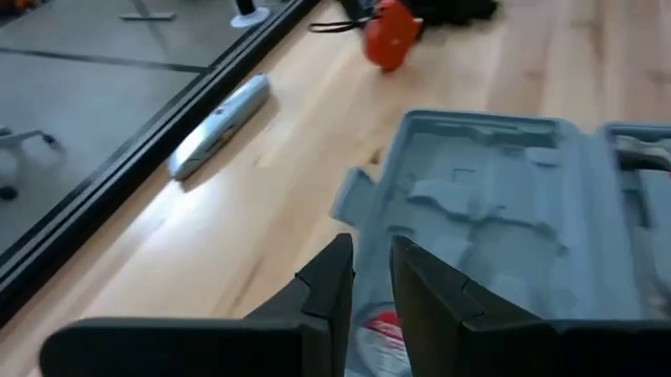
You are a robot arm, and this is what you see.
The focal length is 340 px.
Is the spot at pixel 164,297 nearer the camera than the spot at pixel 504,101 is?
yes
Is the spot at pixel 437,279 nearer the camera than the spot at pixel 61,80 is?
yes
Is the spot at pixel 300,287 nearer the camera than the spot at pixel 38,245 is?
yes
